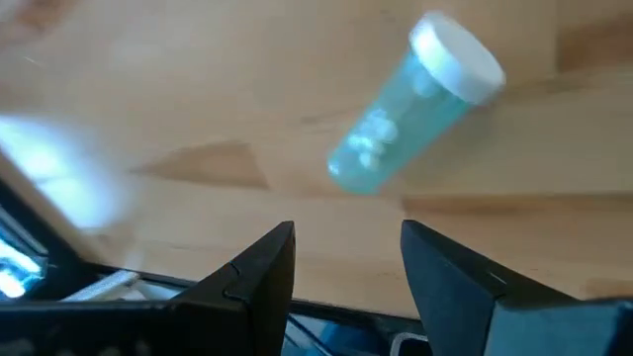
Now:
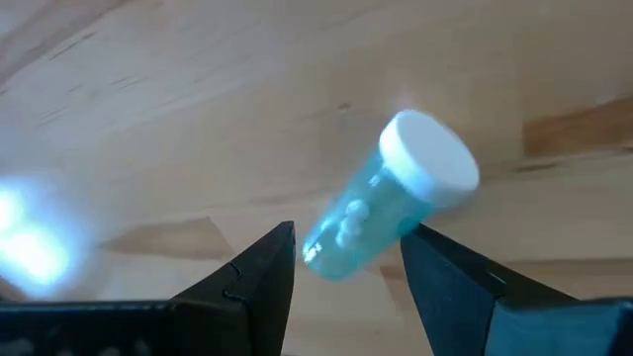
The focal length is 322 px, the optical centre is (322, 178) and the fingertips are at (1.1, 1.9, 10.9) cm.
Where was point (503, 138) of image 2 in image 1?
[535, 51]
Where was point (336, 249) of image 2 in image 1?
[361, 168]
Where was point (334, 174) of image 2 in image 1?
[367, 90]
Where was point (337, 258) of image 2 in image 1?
[361, 176]
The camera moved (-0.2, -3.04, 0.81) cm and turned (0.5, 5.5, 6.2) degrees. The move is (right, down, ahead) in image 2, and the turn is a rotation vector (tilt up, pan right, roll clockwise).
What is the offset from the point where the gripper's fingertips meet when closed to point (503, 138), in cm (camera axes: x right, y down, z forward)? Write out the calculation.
Match in image 1: (535, 51)
Lens distortion: small
Without the rotation = (535, 51) rotated by (-0.5, -5.5, -6.2) degrees = (479, 42)
Parallax in y = 42 − 138 = -96 px
Pixels from centre = 42 − 178 = -136 px
Depth = (focal length × move down − pixels from centre × move ahead) ÷ parallax = (322 × (-3.04) − (-136) × 0.81) ÷ (-96) = (-978.88 − (-110.16)) ÷ (-96) = -868.72 ÷ (-96) = 9.0 cm
Right of the camera = (x − centre x) × depth ÷ focal length = (503 − 322) × 9.0 ÷ 322 = 5.1 cm
Down from the camera = (y − centre y) × depth ÷ focal length = (138 − 178) × 9.0 ÷ 322 = -1.1 cm
From the fingertips = (right, down, depth) − fingertips = (5.1, -1.1, 9.0) − (1.1, 1.9, 10.9) = (4.0, -3.0, -1.9) cm
Between the fingers? no
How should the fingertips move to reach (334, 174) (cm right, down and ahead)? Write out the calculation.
Match in image 1: (367, 90)
Lens distortion: small
Without the rotation = (367, 90) rotated by (-0.5, -5.5, -6.2) degrees = (326, 91)
Parallax in y = 91 − 174 = -83 px
Pixels from centre = 91 − 178 = -87 px
Depth = (focal length × move down − pixels from centre × move ahead) ÷ parallax = (322 × (-3.04) − (-87) × 0.81) ÷ (-83) = (-978.88 − (-70.47)) ÷ (-83) = -908.41 ÷ (-83) = 10.9 cm
Right of the camera = (x − centre x) × depth ÷ focal length = (334 − 322) × 10.9 ÷ 322 = 0.4 cm
Down from the camera = (y − centre y) × depth ÷ focal length = (174 − 178) × 10.9 ÷ 322 = -0.1 cm
From the fingertips = (right, down, depth) − fingertips = (0.4, -0.1, 10.9) − (1.1, 1.9, 10.9) = (-0.7, -2.0, 0.0) cm
Between the fingers? no
